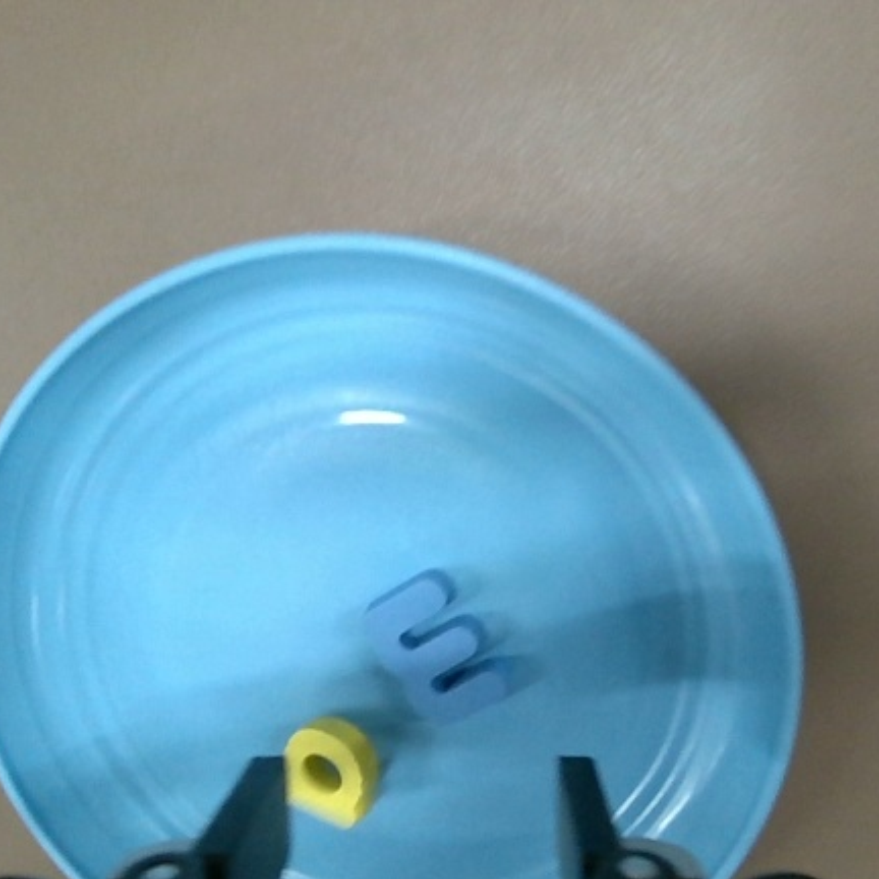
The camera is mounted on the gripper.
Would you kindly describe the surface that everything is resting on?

A plain brownish-tan surface

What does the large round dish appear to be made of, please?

Smooth, glossy plastic, it seems

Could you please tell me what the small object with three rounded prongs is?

It is a blue toy letter E.

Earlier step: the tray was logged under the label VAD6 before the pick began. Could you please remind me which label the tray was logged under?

VAD6

Estimate the gripper-frame move that brings the fingertips to the blue plate at (57, 466). Use inches. Round it.

left by 3 inches, up by 3 inches and forward by 1 inch

